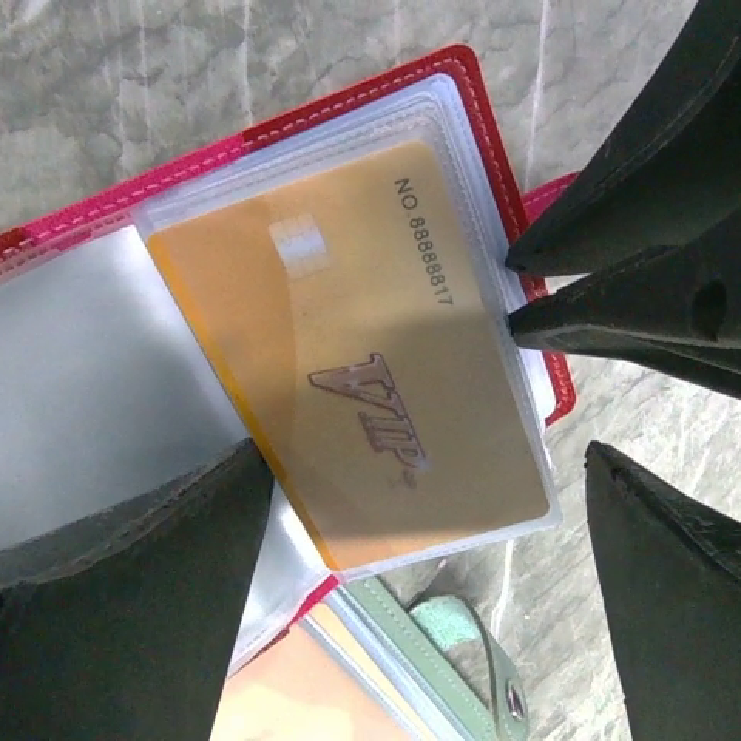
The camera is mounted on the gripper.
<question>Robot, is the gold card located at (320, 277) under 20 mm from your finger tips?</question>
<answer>no</answer>
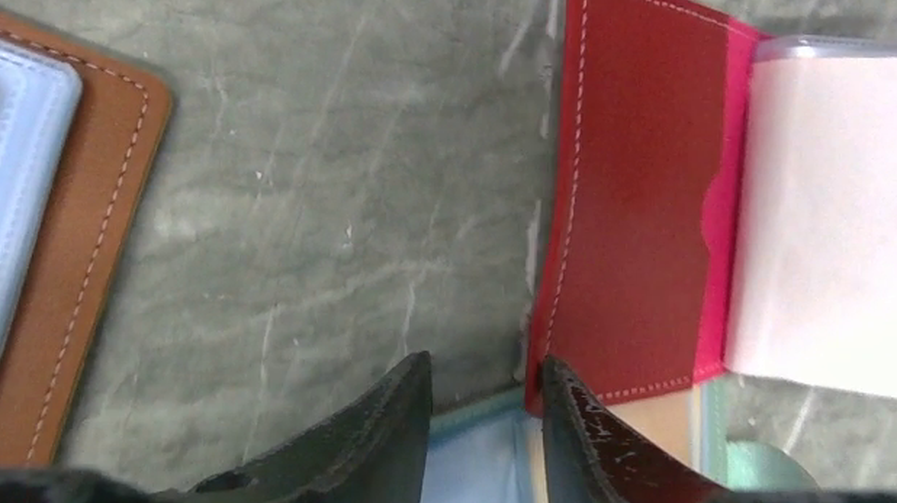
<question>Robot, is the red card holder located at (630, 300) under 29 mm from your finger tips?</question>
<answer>no</answer>
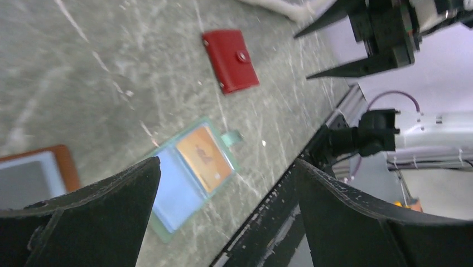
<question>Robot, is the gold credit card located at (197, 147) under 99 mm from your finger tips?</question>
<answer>no</answer>
